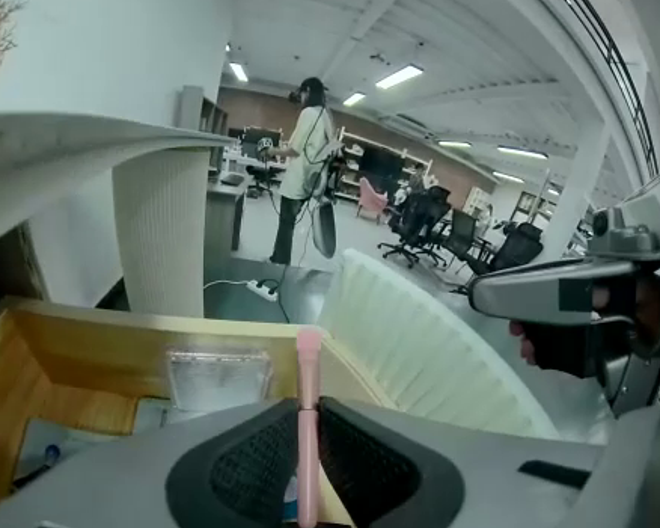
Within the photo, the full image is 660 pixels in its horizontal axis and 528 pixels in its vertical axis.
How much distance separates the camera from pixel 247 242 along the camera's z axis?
8.156 feet

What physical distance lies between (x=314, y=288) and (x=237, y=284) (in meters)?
0.481

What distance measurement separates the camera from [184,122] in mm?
1119

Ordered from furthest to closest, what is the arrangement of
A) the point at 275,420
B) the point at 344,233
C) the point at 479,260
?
the point at 344,233, the point at 479,260, the point at 275,420

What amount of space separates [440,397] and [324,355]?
9.5 centimetres

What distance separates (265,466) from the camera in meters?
0.063

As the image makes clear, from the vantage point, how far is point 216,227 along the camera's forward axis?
1.475 metres

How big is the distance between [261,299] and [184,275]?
0.558 m

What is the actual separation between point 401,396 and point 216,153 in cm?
222.2

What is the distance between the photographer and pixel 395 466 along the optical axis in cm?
5.1

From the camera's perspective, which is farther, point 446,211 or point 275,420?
point 446,211

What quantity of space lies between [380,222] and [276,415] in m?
5.440

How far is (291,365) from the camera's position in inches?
7.26

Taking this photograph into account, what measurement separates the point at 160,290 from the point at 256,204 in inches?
144.78

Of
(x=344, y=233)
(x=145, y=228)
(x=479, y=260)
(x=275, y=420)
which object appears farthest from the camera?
(x=344, y=233)

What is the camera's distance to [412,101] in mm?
4521

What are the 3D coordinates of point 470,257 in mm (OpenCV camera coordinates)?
(1941, -119, 2938)

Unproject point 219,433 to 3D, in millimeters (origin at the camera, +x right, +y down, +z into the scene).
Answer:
(-35, 54, 56)

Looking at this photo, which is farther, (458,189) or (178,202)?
(458,189)

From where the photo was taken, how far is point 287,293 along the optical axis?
4.308ft

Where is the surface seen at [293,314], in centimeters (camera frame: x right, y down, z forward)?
(-19.2, 26.4, 115.7)

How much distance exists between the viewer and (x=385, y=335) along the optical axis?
0.154 metres

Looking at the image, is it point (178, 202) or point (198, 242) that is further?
point (198, 242)
